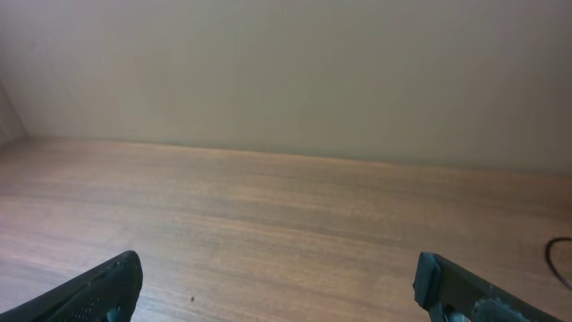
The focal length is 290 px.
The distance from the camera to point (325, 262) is 37.7 cm.
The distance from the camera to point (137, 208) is 50.5 cm.
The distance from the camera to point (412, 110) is 54.2 cm.
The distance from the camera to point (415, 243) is 39.6 cm.
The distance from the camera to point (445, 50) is 48.2 cm.
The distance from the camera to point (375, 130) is 57.9 cm.
